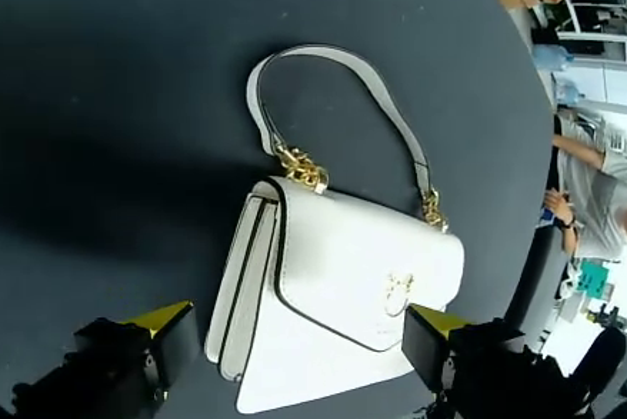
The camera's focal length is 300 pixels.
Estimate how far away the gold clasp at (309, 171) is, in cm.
17.7
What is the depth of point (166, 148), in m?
0.153
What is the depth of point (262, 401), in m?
0.150
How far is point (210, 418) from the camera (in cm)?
20.5
